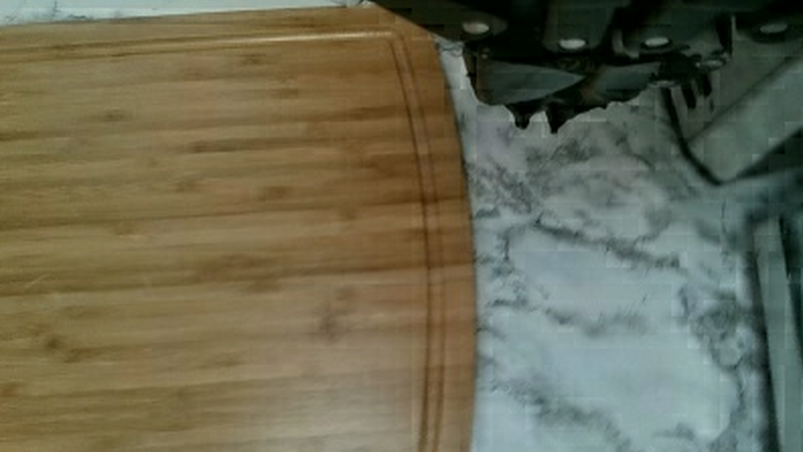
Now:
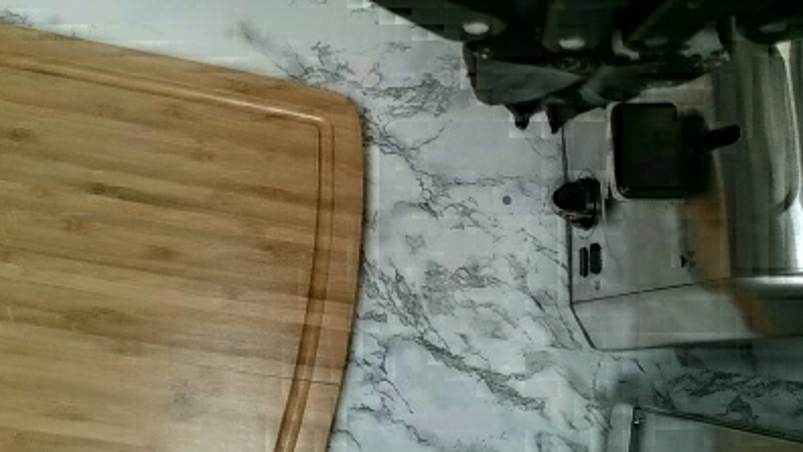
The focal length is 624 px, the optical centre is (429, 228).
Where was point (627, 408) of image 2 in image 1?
[770, 226]
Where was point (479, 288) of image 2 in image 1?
[583, 162]
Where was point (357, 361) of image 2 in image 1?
[480, 260]
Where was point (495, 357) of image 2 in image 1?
[617, 225]
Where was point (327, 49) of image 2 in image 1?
out of view
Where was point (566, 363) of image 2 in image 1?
[690, 214]
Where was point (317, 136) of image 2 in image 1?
[390, 50]
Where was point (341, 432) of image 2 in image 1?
[483, 330]
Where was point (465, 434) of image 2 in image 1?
[607, 305]
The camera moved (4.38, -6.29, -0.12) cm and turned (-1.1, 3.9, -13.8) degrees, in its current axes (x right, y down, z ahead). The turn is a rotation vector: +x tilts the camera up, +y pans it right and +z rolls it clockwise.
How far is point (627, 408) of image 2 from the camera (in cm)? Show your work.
Same point in image 1: (770, 226)
Lens distortion: small
Without the rotation = (770, 226) rotated by (1.1, -3.9, 13.8) degrees = (709, 288)
Disparity in y = 288 - 408 = -120 px
Pixels from centre = 288 - 228 = 60 px
Depth = (focal length * move down - pixels from centre * move ahead) / disparity = (624 * (-6.29) - 60 * (-0.12)) / (-120) = (-3924.96 - (-7.2)) / (-120) = -3917.76 / (-120) = 32.6 cm
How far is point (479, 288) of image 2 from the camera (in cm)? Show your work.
Same point in image 1: (583, 162)
Lens distortion: small
Without the rotation = (583, 162) rotated by (1.1, -3.9, 13.8) degrees = (552, 184)
Disparity in y = 184 - 288 = -104 px
Pixels from centre = 184 - 228 = -44 px
Depth = (focal length * move down - pixels from centre * move ahead) / disparity = (624 * (-6.29) - (-44) * (-0.12)) / (-104) = (-3924.96 - 5.28) / (-104) = -3930.24 / (-104) = 37.8 cm
